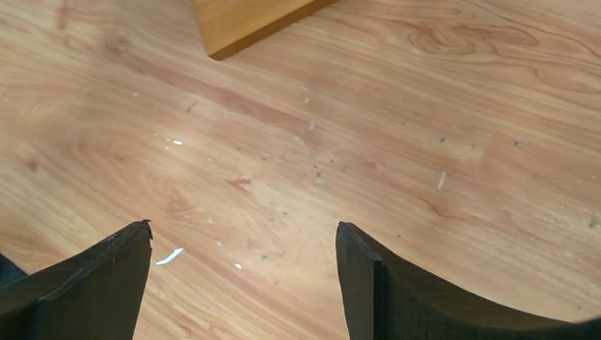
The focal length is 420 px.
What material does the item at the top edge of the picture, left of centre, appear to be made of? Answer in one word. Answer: Wood
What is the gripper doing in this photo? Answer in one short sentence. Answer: The open, empty gripper is held over a surface scattered with small specks.
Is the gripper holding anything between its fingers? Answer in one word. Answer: No
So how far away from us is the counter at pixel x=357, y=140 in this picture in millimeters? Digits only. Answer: 328
